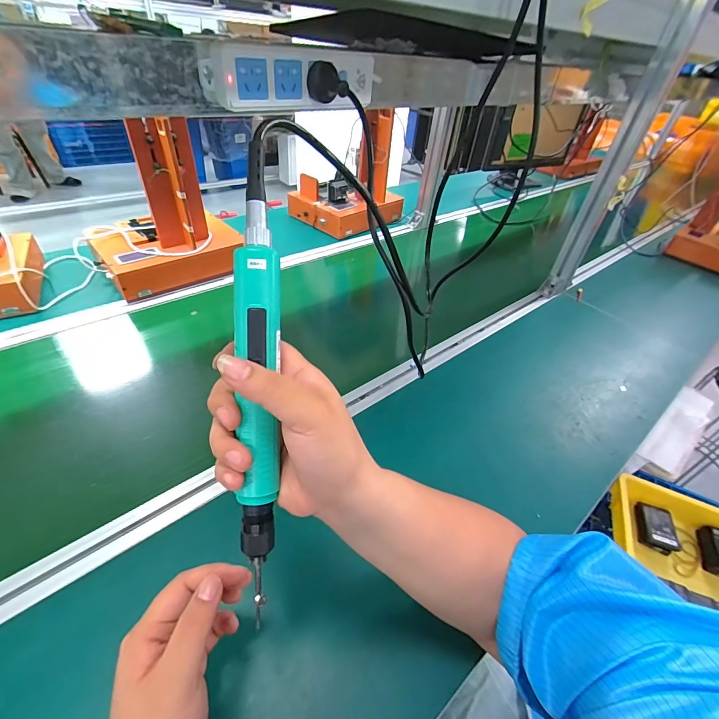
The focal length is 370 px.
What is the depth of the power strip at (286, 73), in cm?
40.8
